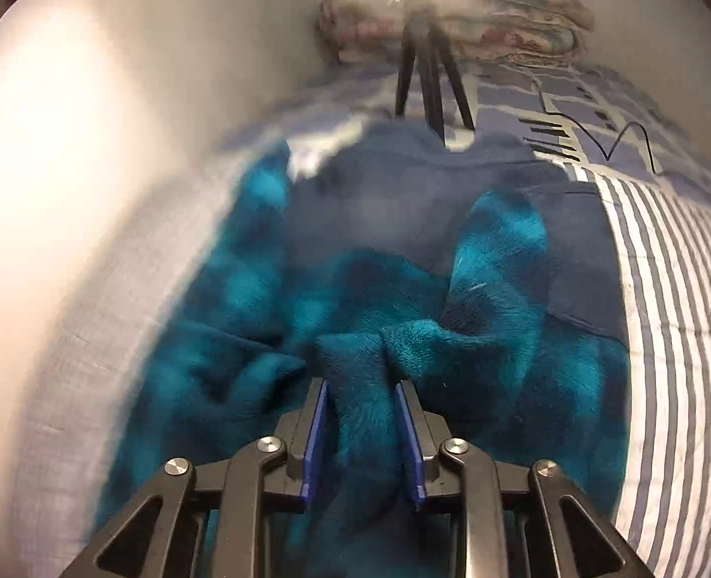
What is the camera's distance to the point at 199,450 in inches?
4.96

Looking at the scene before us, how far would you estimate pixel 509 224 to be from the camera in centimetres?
15.2

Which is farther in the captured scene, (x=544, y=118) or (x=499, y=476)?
(x=544, y=118)

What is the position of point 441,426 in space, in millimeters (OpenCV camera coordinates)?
(26, 42, 84)

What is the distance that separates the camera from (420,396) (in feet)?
0.378

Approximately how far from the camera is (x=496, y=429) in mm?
102

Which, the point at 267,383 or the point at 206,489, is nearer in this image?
the point at 206,489

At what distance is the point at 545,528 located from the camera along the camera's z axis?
1.60 inches

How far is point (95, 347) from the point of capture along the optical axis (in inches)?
10.76

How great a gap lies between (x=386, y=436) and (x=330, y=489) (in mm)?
30

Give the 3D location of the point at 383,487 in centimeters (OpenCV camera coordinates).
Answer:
(1.0, 7.1, 9.4)

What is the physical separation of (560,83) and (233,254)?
21.94 inches

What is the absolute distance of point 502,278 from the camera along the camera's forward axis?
0.135 m

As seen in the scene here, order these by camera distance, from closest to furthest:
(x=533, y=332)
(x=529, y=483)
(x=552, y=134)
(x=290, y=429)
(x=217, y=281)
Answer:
(x=529, y=483) → (x=290, y=429) → (x=533, y=332) → (x=217, y=281) → (x=552, y=134)

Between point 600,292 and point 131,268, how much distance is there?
481 millimetres

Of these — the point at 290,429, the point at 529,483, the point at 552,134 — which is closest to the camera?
the point at 529,483

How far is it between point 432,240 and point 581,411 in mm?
136

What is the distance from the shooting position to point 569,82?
34.2cm

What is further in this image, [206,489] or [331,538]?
[331,538]

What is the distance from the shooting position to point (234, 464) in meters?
0.064

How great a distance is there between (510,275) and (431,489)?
10.8 cm

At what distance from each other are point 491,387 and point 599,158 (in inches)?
11.36

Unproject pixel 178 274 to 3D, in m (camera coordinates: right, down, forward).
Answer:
(-0.188, -0.016, 0.287)
